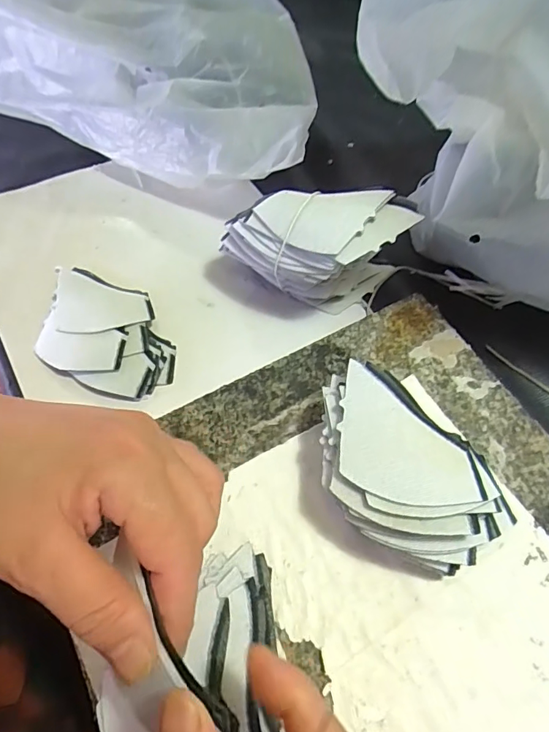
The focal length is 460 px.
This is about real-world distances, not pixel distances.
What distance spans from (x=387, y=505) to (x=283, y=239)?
0.623ft

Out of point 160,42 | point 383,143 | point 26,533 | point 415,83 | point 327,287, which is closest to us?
point 26,533

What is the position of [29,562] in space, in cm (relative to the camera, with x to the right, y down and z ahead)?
(-8.1, 6.5, 15.2)

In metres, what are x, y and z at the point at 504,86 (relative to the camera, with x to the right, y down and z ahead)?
(0.178, -0.217, 0.356)

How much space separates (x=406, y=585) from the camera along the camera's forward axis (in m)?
0.251

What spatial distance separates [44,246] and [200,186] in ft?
0.497

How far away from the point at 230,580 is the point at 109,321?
0.209 metres

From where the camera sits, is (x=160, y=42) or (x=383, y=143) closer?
(x=160, y=42)

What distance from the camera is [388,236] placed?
0.313 metres

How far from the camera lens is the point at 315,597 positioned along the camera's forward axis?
249 mm

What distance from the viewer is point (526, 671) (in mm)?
233

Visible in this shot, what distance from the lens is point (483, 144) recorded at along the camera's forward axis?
294 mm

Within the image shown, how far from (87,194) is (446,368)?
14.38 inches

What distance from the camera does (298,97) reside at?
0.398 metres

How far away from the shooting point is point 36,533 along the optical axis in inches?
6.03

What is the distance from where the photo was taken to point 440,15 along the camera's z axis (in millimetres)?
295

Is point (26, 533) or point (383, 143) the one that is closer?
point (26, 533)

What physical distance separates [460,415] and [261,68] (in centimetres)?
33.6

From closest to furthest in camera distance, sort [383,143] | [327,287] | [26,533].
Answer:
[26,533] < [327,287] < [383,143]

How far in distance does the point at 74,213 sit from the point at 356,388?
0.332 metres

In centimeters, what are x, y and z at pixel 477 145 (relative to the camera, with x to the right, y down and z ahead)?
(13.1, -14.2, 29.6)

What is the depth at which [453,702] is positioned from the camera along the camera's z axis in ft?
0.744

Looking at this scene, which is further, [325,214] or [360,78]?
[360,78]
